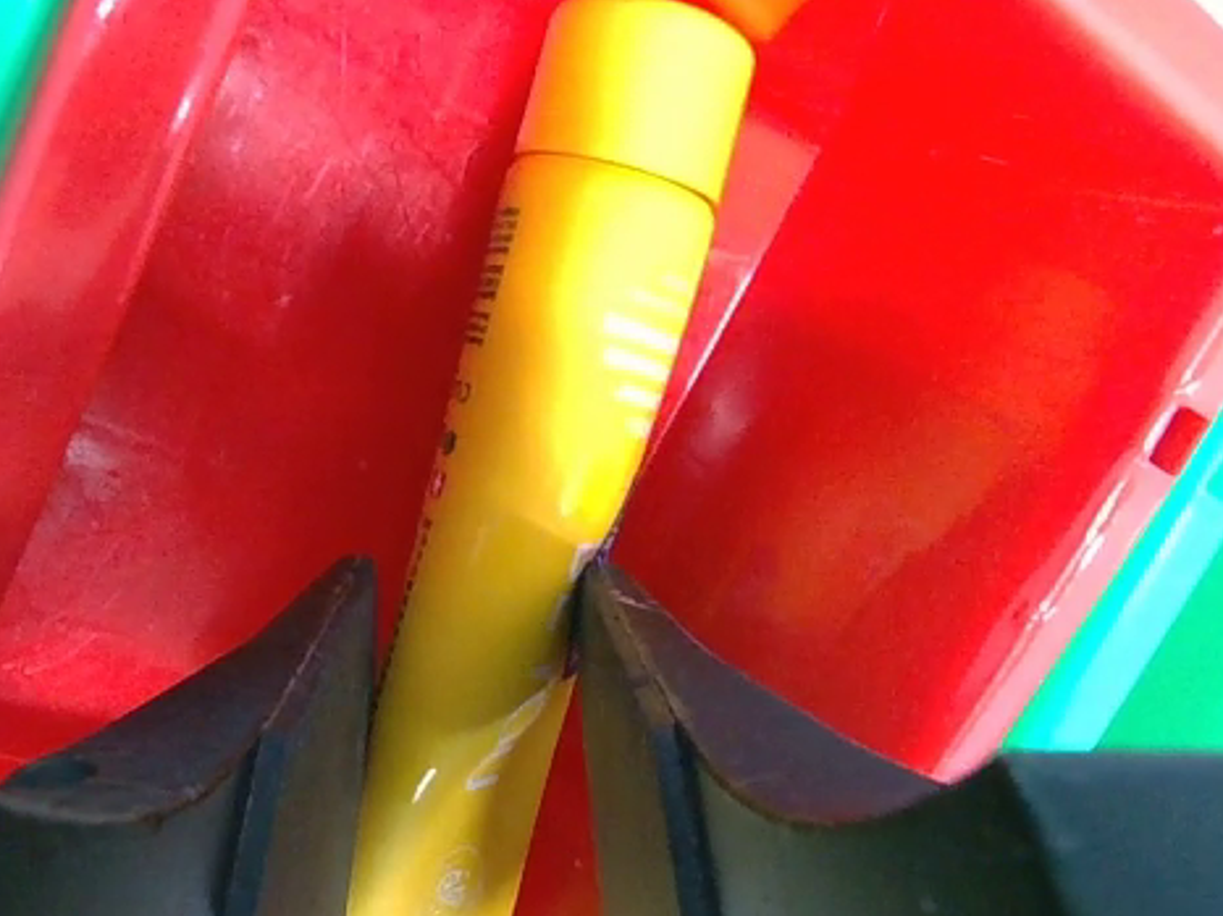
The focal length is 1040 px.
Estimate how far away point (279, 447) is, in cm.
15.7
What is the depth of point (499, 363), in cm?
12.7
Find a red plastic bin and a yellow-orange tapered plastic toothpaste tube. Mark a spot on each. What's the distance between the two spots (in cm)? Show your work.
Red plastic bin: pixel (1027, 216), depth ≈ 12.4 cm
Yellow-orange tapered plastic toothpaste tube: pixel (641, 80), depth ≈ 12.1 cm
Offset across the image ≈ 5.0 cm
Depth offset = 12.4 - 12.1 = 0.3 cm
Total distance = √(offset across the image² + depth offset²) = √(5.0² + 0.3²) = 5.0 cm
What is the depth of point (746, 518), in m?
0.15
